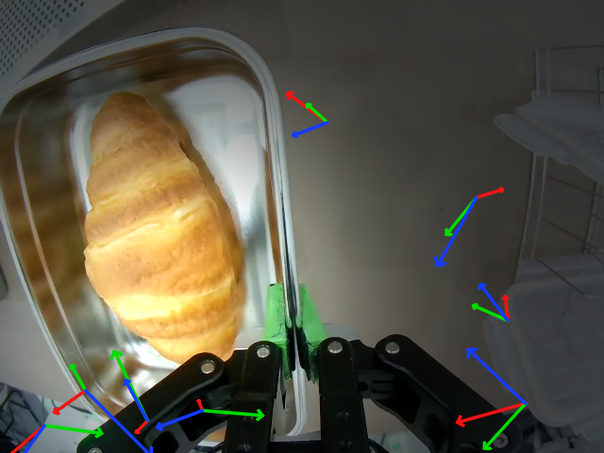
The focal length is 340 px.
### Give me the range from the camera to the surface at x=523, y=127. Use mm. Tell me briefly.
The surface at x=523, y=127 is at a depth of 178 millimetres.

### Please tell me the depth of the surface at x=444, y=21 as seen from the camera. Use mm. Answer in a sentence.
The camera sees the surface at x=444, y=21 at a depth of 221 millimetres.

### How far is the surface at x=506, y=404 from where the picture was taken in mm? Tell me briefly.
The surface at x=506, y=404 is at a depth of 362 millimetres.

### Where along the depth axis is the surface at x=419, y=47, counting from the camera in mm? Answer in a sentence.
From the look of it, the surface at x=419, y=47 is 232 millimetres from the camera.

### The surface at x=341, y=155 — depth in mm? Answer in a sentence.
From the lens, the surface at x=341, y=155 is about 267 millimetres away.

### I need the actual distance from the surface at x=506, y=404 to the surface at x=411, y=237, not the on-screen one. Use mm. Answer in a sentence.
distance from the surface at x=506, y=404 to the surface at x=411, y=237 is roughly 297 millimetres

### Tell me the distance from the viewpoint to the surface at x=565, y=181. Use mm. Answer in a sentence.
In this image, the depth of the surface at x=565, y=181 is roughly 257 millimetres.

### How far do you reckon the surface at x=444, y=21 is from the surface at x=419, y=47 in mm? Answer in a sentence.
A string stretched from the surface at x=444, y=21 to the surface at x=419, y=47 would measure 34 millimetres.

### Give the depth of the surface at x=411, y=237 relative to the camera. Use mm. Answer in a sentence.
From where the picture was taken, the surface at x=411, y=237 is about 288 millimetres away.

